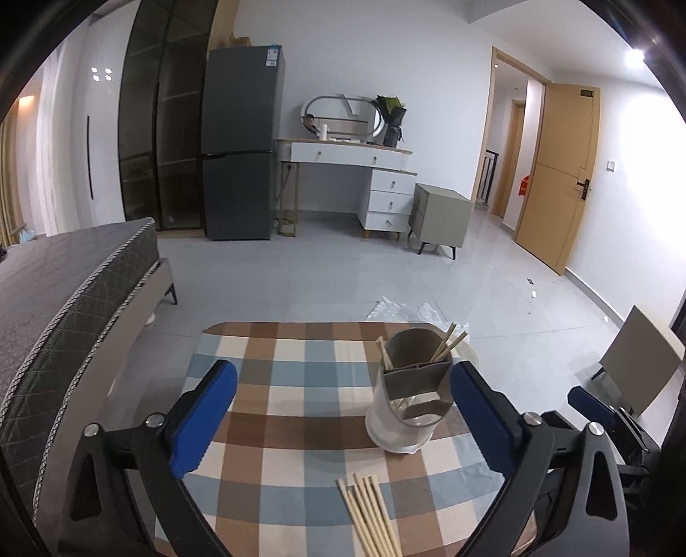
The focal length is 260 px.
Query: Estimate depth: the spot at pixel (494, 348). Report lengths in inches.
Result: about 42.6 in
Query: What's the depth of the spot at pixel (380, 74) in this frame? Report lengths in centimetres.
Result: about 157.8 cm
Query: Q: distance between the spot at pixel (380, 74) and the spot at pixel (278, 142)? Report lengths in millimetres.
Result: about 1064 mm
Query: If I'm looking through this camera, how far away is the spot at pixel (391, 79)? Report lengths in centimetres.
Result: about 160.8 cm
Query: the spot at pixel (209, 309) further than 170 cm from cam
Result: no
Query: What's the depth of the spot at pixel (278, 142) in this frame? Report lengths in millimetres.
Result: about 1514 mm
